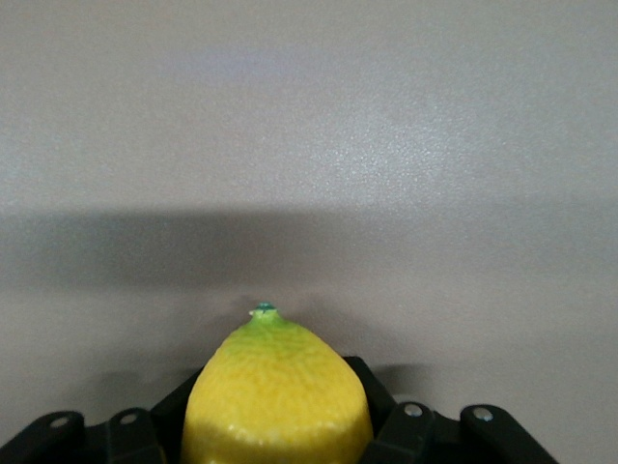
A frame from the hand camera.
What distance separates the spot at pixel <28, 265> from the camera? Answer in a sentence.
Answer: The estimated depth of the spot at pixel <28, 265> from the camera is 0.14 metres.
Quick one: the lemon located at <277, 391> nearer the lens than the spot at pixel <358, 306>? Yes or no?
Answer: Yes.
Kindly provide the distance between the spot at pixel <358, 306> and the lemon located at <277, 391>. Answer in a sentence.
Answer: The direct distance between the spot at pixel <358, 306> and the lemon located at <277, 391> works out to 0.05 metres.
